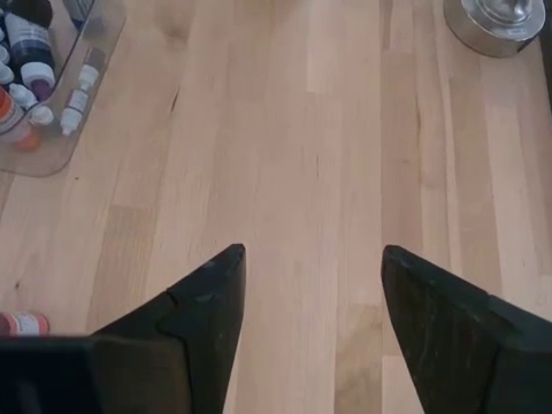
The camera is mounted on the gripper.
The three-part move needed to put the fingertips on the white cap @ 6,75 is 10.7 inches to the left, 1.9 inches up and 11.0 inches forward.
